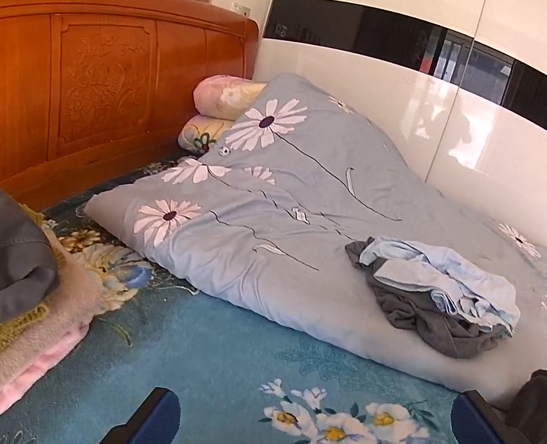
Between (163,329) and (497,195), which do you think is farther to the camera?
(497,195)

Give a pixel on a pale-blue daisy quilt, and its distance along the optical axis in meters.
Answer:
(286, 216), 0.758 meters

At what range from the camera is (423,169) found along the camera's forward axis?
1567 mm

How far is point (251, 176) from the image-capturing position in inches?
32.58

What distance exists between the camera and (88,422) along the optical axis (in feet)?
0.96

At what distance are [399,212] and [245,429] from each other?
32.49 inches

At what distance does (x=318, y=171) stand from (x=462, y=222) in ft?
1.95

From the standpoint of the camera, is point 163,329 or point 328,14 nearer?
point 163,329

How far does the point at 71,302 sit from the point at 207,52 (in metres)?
1.09

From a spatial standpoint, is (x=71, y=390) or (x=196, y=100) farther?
(x=196, y=100)

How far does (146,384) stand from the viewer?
36.5 cm

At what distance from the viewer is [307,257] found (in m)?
0.62

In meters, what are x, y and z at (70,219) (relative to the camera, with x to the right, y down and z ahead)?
(-0.494, -0.033, 0.691)

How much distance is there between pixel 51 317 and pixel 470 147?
1748 millimetres

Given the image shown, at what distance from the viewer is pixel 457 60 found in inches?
52.26

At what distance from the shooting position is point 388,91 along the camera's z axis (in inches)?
60.13

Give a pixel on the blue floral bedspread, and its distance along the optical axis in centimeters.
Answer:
[222,361], 42.4 centimeters

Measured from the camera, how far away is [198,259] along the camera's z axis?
21.40 inches

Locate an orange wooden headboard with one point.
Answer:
[56,83]

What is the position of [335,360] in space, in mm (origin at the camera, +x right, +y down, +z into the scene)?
(92, 207, 454)
